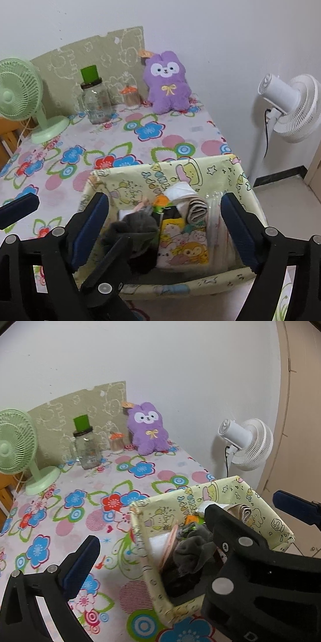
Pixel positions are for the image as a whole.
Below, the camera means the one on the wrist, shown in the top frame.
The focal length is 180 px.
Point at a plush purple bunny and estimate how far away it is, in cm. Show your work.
Location: (167, 81)
Edge pixels: (147, 86), (185, 79)
Size in pixels = sqrt((185 - 147)^2 + (86 - 79)^2) = 39 px
Physical size ≈ 12.3 cm
Depth = focal length * physical size / size in pixels = 180 * 12.3 / 39 = 56.8 cm
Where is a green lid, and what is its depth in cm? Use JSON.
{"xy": [89, 74], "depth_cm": 47.0}
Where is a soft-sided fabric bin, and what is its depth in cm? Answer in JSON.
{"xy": [195, 179], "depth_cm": 23.4}
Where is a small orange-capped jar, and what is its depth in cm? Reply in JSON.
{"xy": [131, 97], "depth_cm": 57.7}
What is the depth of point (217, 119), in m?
0.76
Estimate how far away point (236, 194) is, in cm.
19.9
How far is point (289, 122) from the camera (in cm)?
52.8
